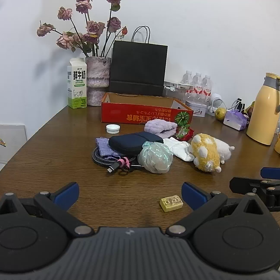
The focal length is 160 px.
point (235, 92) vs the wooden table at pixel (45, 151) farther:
point (235, 92)
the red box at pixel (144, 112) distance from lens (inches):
21.1
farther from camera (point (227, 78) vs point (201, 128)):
point (227, 78)
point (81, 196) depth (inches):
9.1
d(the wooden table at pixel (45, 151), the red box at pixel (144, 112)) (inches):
13.2
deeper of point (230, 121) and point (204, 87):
point (204, 87)
